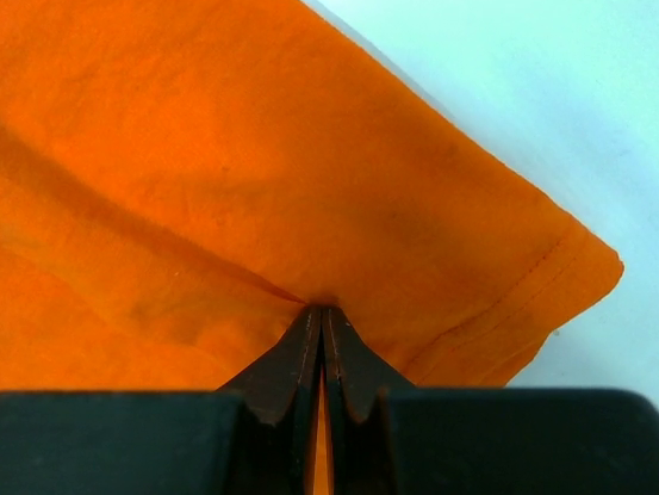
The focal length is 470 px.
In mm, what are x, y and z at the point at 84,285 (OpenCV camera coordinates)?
(-71, 11, 133)

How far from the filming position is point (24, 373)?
0.480 feet

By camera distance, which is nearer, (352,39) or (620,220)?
(352,39)

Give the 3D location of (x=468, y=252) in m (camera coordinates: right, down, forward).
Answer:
(0.041, 0.001, 0.140)

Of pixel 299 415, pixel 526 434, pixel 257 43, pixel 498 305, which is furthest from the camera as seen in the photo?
pixel 498 305

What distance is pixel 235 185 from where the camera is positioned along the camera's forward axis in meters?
0.128

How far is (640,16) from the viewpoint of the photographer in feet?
0.428

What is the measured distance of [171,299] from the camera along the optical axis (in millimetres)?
135

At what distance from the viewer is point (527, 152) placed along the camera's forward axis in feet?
0.460

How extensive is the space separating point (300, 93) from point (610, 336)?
0.452 feet

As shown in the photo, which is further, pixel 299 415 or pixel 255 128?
pixel 255 128

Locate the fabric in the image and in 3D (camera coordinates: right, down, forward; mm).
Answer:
(325, 270), at (-1, 7, 140)

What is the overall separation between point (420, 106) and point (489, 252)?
4.7 cm

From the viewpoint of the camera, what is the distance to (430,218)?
0.137m

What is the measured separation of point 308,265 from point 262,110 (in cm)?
4.6

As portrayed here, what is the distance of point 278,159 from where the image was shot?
127mm

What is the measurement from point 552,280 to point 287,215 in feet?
0.270

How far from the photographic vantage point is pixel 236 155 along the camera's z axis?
0.412 feet
